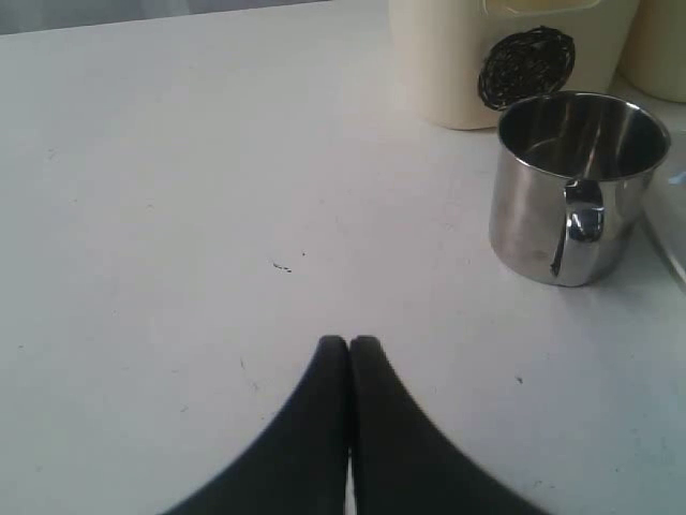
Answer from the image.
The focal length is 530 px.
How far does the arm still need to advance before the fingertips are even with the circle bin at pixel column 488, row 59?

11.5 inches

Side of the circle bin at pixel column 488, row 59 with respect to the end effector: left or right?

right

